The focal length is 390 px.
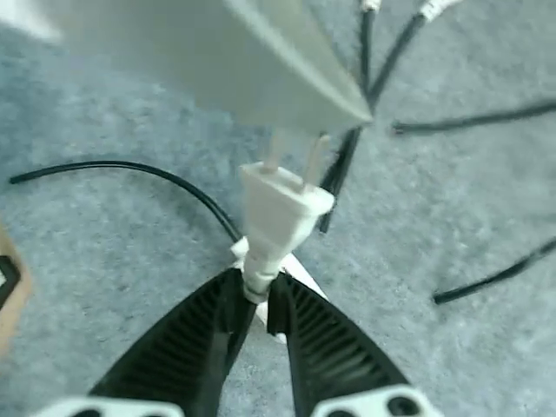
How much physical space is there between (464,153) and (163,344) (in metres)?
0.20

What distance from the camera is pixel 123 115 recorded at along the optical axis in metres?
0.20

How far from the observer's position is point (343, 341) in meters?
0.10

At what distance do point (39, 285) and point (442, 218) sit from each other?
0.702ft

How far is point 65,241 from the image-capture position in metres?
0.19

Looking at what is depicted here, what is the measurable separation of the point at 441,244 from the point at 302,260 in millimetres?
81

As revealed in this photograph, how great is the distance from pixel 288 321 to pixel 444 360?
149 millimetres

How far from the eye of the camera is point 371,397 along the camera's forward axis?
77 mm

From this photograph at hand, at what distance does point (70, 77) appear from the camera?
20.1cm

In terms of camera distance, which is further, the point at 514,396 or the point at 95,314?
the point at 514,396

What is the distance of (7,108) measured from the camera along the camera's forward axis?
19.5 cm

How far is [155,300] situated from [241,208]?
6.3 cm

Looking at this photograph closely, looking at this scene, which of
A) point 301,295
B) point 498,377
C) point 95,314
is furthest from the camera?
point 498,377

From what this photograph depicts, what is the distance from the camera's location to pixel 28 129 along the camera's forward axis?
196mm

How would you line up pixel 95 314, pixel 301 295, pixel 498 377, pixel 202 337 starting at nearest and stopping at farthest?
1. pixel 202 337
2. pixel 301 295
3. pixel 95 314
4. pixel 498 377

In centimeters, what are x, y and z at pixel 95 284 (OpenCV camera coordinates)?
(-9.5, 3.7, 19.5)

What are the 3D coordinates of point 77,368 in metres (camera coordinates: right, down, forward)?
(-0.102, 0.078, 0.191)

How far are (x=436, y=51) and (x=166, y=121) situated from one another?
0.16m

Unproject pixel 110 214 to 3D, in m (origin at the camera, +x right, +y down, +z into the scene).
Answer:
(-0.089, 0.003, 0.199)

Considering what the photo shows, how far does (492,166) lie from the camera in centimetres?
23.2

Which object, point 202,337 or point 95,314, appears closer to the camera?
point 202,337

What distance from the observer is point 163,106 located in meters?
0.21

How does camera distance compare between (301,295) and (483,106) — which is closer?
(301,295)
